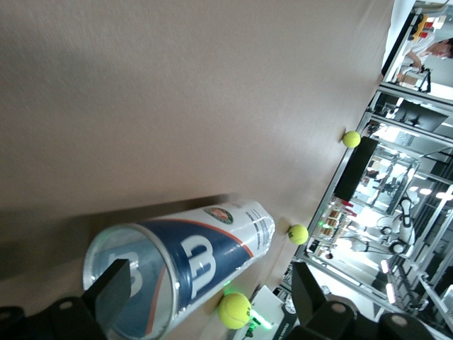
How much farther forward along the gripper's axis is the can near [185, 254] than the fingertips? About 1.7 cm along the axis.
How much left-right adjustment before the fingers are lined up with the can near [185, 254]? 1.8 cm left.
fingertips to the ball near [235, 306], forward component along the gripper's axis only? About 35.8 cm along the axis.
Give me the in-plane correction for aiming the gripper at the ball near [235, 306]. That's 2.3 cm right and 23.4 cm down.
